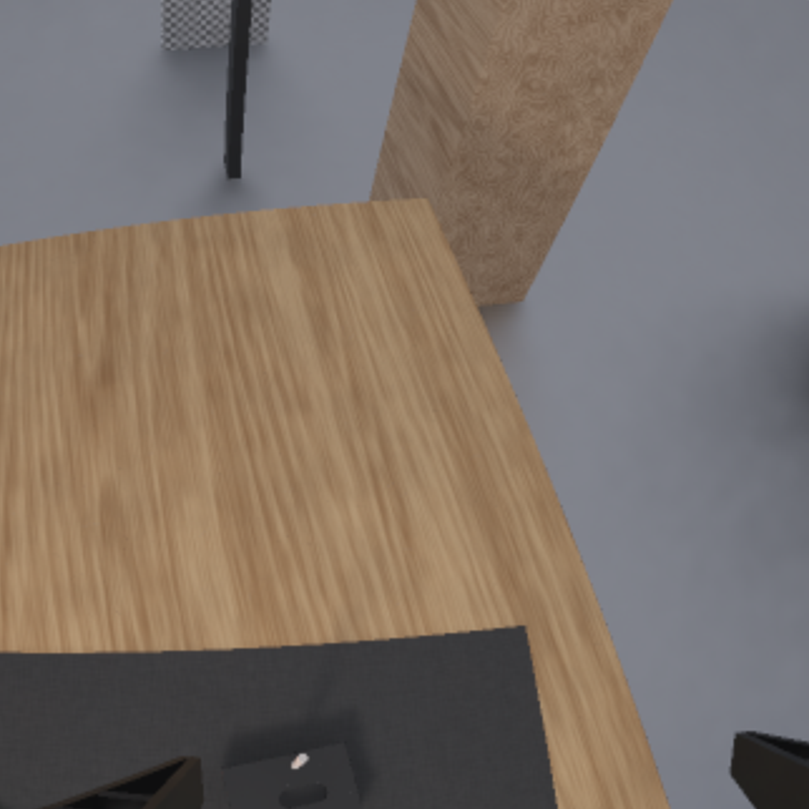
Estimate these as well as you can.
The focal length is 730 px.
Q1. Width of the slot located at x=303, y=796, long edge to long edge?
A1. Approx. 0.013 metres

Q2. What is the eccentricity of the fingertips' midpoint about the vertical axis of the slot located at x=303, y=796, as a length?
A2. Approx. 0.011 metres

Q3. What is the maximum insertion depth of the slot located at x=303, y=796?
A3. Approx. 0.007 metres

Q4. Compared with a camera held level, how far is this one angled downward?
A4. Approx. 56°

